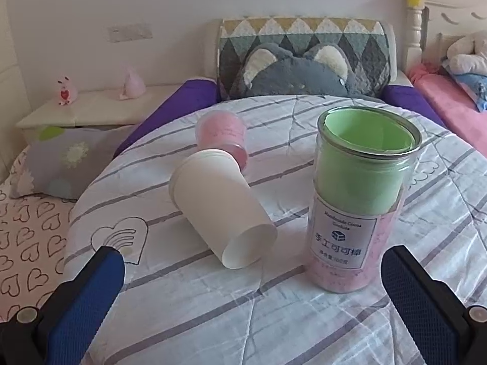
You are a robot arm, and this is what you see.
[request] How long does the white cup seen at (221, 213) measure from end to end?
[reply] About 10.7 centimetres.
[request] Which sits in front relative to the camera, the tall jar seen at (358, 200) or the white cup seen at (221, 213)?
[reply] The tall jar.
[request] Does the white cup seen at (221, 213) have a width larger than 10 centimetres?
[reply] No.
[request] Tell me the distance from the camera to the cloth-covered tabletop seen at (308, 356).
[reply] About 17.8 centimetres.
